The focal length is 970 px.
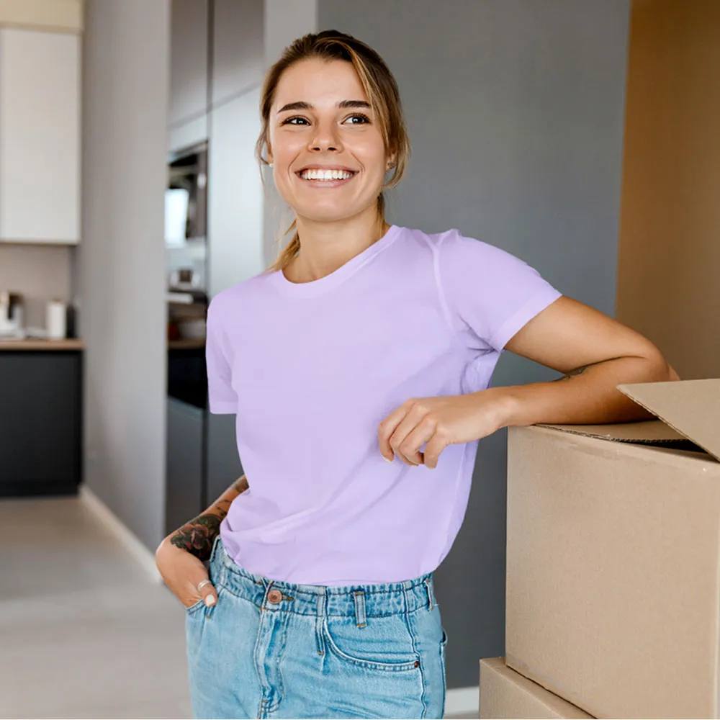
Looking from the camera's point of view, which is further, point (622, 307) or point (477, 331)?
point (622, 307)

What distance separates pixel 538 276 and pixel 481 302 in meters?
0.07

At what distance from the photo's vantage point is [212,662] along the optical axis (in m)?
1.13

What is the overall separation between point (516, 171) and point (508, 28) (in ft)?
1.19

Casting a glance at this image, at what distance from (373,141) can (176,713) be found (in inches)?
79.5

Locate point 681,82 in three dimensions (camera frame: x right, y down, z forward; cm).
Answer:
(142, -123, 428)

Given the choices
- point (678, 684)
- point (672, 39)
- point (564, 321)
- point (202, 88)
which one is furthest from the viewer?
point (672, 39)

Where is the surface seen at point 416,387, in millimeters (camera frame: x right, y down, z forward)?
(63, 30, 1083)

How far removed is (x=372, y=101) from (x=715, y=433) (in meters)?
0.56

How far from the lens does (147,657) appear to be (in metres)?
3.07

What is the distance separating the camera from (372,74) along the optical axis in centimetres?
114

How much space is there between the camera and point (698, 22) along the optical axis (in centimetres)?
418

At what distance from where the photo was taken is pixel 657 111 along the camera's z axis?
14.5 ft

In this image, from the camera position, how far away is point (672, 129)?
14.2ft

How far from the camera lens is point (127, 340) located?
4.43m

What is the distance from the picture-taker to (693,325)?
4.23m

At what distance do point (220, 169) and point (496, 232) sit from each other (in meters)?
1.10

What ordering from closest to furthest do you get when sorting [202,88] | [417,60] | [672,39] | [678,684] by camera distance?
1. [678,684]
2. [417,60]
3. [202,88]
4. [672,39]

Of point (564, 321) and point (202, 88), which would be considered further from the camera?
point (202, 88)

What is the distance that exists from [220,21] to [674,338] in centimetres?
240

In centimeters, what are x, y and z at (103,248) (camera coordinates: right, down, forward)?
(-131, -57, 493)

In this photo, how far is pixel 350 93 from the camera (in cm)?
114

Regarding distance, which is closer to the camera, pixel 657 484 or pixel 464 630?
pixel 657 484
